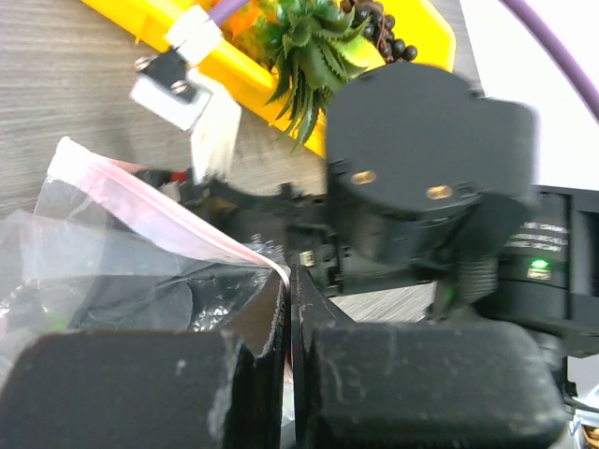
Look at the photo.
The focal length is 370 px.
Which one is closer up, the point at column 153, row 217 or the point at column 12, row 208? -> The point at column 153, row 217
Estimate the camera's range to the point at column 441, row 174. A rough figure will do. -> 10 centimetres
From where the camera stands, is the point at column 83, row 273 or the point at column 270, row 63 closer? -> The point at column 83, row 273
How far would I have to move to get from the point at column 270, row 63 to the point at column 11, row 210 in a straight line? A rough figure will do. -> 21 centimetres
